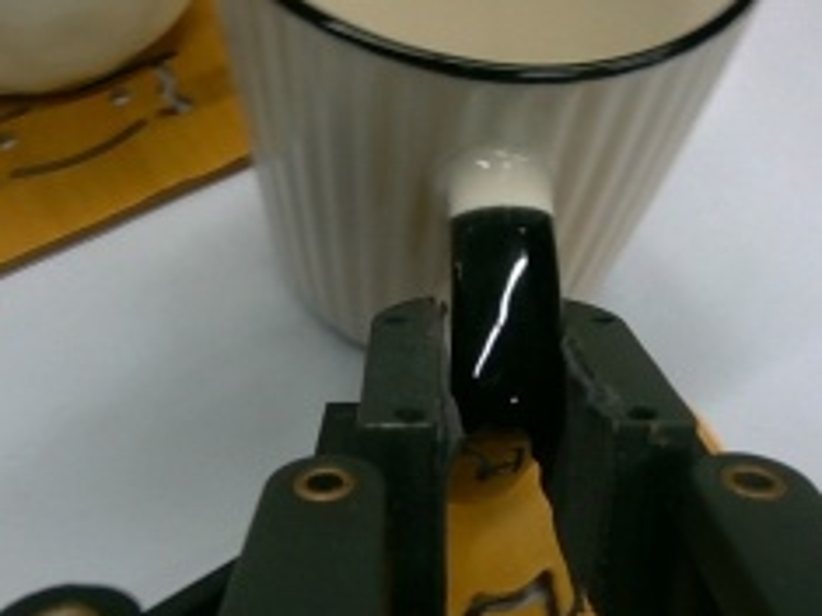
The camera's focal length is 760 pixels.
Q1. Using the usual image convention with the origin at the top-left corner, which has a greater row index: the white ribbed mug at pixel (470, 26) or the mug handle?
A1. the mug handle

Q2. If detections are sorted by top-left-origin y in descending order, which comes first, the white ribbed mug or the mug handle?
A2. the mug handle

